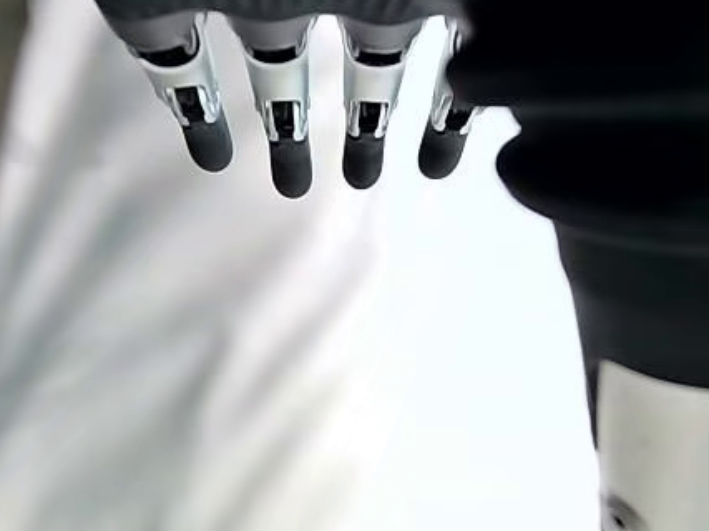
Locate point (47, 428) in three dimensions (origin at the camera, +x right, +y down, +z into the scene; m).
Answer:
(-0.144, 0.077, 0.234)

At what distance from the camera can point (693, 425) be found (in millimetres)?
65

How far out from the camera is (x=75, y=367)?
24.1 cm

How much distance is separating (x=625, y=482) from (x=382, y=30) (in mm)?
90

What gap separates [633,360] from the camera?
2.67 inches

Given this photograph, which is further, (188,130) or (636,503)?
(188,130)

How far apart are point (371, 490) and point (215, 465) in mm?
78

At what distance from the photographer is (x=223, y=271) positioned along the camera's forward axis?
0.852 ft

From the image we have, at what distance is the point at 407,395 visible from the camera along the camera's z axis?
0.892 ft

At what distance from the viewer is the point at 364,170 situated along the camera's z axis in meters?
0.171

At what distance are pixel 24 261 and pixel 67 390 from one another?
0.069 metres

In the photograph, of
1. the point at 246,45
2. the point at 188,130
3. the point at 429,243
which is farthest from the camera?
the point at 429,243

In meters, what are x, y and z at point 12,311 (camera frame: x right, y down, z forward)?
(-0.168, 0.022, 0.245)

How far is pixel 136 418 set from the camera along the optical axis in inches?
9.40

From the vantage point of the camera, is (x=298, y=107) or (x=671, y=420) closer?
(x=671, y=420)

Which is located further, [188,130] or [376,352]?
[376,352]

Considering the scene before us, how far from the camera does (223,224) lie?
0.867 feet

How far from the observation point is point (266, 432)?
0.248 m

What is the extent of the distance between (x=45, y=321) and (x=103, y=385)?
43mm

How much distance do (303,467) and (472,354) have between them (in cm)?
10.8

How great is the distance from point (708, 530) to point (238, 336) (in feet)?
0.693

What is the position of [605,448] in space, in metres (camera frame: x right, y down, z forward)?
(0.036, 0.027, 0.078)

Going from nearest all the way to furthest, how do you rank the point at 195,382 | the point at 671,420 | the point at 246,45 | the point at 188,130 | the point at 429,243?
the point at 671,420 < the point at 246,45 < the point at 188,130 < the point at 195,382 < the point at 429,243
